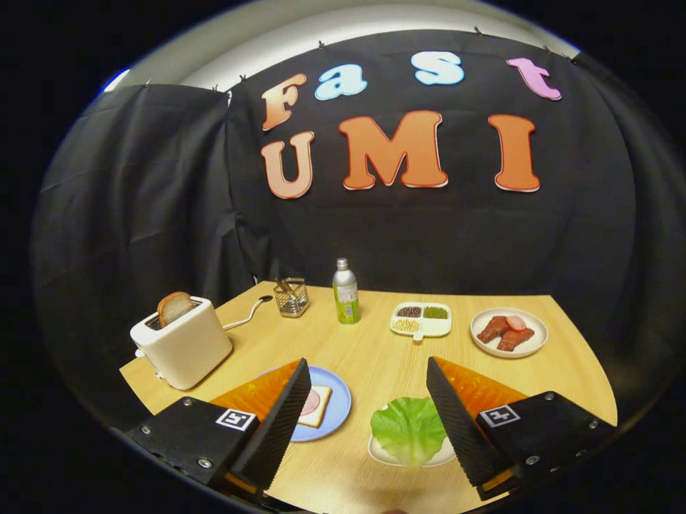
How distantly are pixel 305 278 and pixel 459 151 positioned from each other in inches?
34.41

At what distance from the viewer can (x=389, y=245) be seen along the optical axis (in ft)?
2.710

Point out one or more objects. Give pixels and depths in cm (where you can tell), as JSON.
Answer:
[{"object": "small white tray", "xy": [380, 452]}, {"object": "wire basket", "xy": [291, 298]}, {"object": "cream toaster", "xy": [185, 344], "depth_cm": 36.4}, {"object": "green-labelled bottle", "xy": [346, 291], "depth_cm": 58.6}, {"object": "pink ham round", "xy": [314, 402], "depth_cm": 32.0}, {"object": "green lettuce leaf", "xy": [408, 429]}]

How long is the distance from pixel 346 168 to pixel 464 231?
1.586 ft

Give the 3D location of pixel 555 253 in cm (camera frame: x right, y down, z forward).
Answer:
(70.4, -2.6, 54.4)

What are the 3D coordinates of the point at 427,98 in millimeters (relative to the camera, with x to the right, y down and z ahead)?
(261, -622, 578)

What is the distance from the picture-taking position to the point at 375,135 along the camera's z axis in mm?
706

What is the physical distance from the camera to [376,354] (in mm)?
476

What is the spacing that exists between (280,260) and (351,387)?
0.866 meters

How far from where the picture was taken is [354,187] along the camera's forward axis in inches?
32.04

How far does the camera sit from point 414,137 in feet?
2.129

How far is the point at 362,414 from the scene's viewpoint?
30.9cm

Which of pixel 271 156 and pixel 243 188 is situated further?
pixel 243 188

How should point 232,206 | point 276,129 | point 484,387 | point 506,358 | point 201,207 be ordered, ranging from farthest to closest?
point 232,206, point 201,207, point 276,129, point 506,358, point 484,387

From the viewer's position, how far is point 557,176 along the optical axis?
472 mm

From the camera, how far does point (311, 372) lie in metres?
0.403

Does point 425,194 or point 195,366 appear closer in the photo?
point 195,366

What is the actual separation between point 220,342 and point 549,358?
753mm
